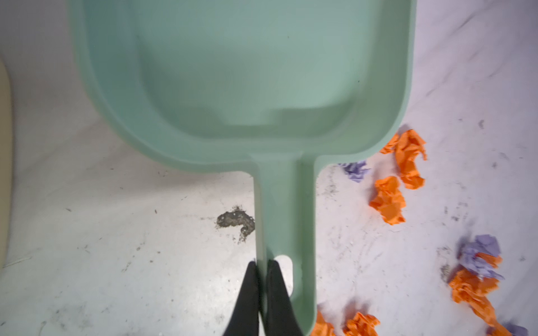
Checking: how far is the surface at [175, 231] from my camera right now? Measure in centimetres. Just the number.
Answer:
13.9
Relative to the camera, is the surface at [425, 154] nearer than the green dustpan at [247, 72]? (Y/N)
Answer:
N
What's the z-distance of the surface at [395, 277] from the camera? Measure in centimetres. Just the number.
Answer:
20.1
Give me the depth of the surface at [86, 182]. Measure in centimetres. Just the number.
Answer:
12.3
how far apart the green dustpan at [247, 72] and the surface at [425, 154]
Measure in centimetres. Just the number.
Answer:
18.8
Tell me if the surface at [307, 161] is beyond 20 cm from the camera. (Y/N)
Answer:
N
